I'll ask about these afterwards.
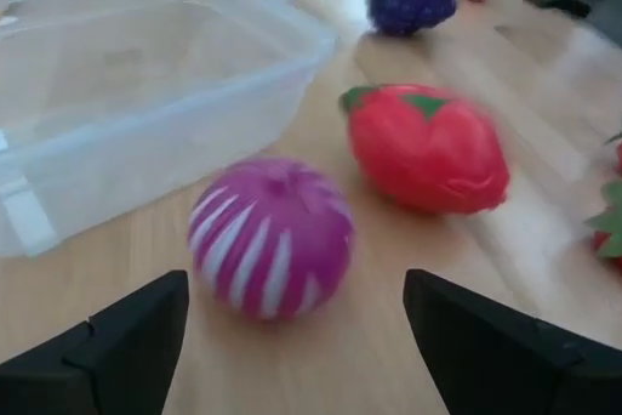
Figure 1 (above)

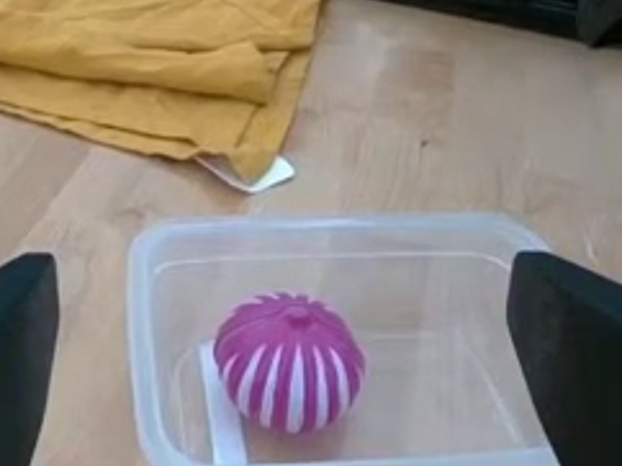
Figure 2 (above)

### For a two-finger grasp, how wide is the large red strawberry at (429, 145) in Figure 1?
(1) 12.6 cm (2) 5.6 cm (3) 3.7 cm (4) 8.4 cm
2

